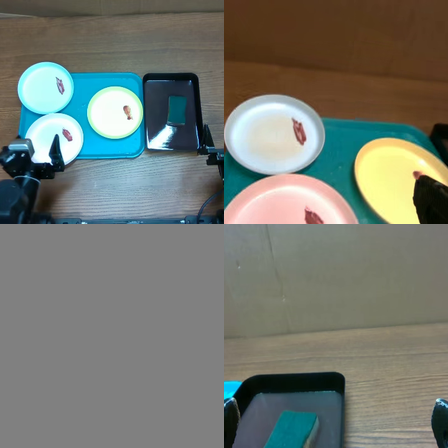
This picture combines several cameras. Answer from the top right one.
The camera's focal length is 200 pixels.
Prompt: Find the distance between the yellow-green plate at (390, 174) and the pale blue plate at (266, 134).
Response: 245 millimeters

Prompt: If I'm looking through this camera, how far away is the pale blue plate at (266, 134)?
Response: 380 millimeters

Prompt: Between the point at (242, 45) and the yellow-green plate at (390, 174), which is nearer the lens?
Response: the yellow-green plate at (390, 174)

